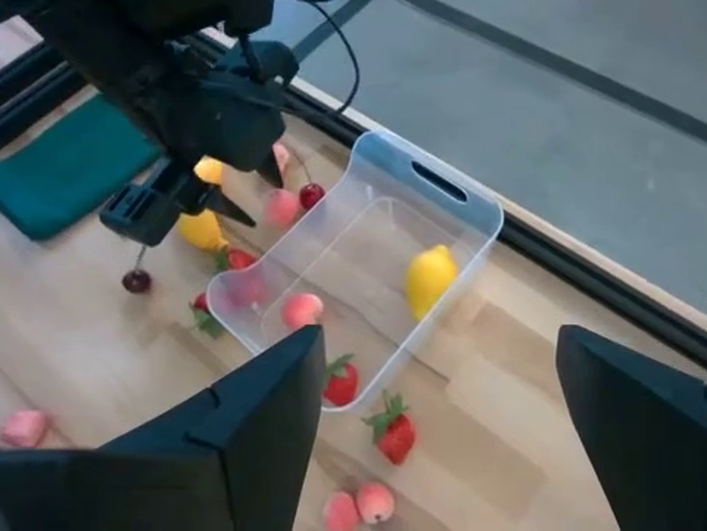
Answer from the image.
Q: Compared with the cherry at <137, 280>, is the strawberry at <392, 427> further right or left in the photo?
A: right
Q: In the photo, is the yellow lemon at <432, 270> further right or further left than the cherry?
A: right
Q: which way vertically in the image should the gripper go to back away from the strawberry at <392, 427>, down or up?
A: up
Q: Which is it in the photo: is the cherry up or down from the strawberry at <392, 427>?
A: up
